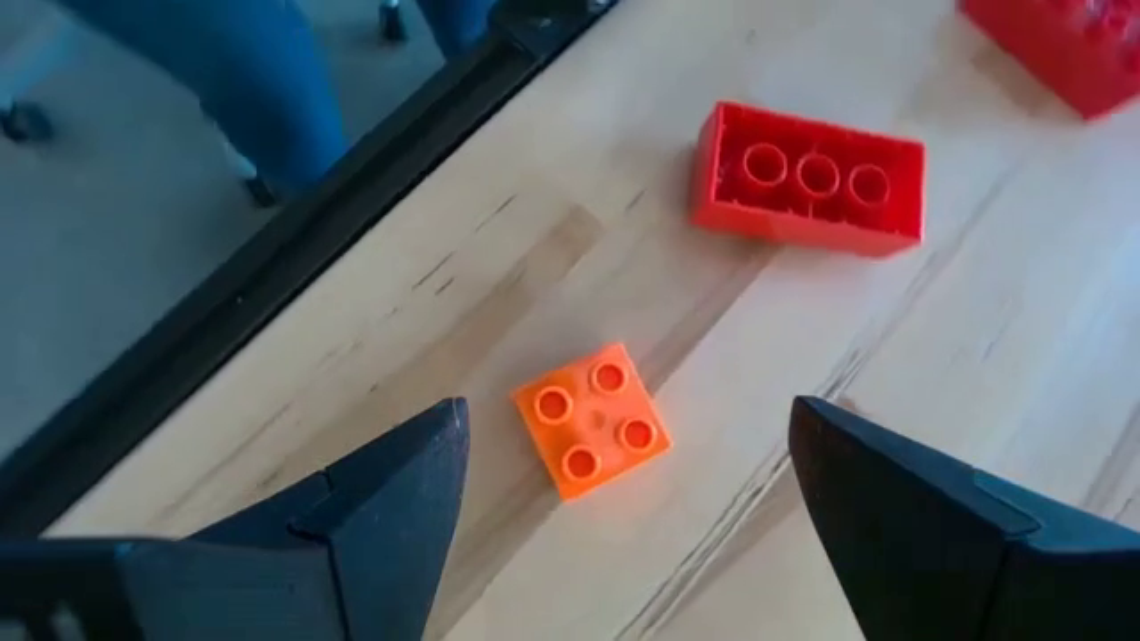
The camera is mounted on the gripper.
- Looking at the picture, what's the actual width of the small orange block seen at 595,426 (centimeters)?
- 3 centimeters
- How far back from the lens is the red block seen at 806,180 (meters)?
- 0.17 meters
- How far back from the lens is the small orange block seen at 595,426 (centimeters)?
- 15 centimeters
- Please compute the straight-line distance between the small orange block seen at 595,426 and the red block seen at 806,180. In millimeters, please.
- 96 millimeters
